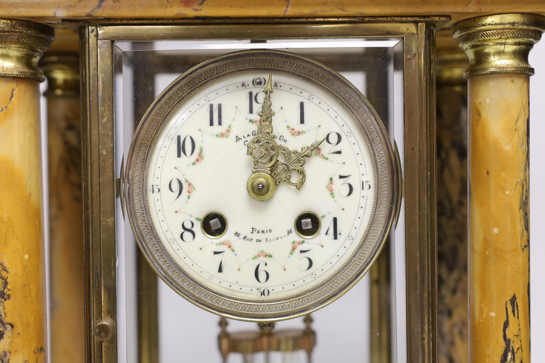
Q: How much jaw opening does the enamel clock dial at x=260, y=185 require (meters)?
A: approx. 0.115 metres
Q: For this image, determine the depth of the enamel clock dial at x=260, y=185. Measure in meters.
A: approx. 0.287 metres
